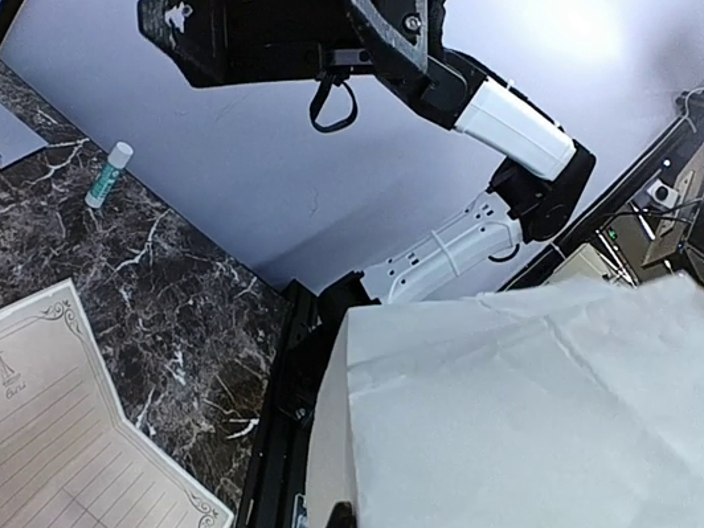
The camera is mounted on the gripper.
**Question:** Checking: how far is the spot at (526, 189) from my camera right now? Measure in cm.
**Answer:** 48.9 cm or so.

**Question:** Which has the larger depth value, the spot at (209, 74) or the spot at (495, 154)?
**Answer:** The spot at (495, 154) is further.

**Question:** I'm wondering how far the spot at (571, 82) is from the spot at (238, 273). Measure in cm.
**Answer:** 59.7 cm or so.

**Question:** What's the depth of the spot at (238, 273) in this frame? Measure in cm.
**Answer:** 66.1 cm from the camera.

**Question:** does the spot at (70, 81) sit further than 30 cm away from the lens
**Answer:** yes

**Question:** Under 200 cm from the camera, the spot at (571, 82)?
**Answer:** yes

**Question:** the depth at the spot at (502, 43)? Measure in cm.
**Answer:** 60.7 cm.

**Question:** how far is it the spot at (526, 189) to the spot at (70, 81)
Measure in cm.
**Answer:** ~72.2 cm

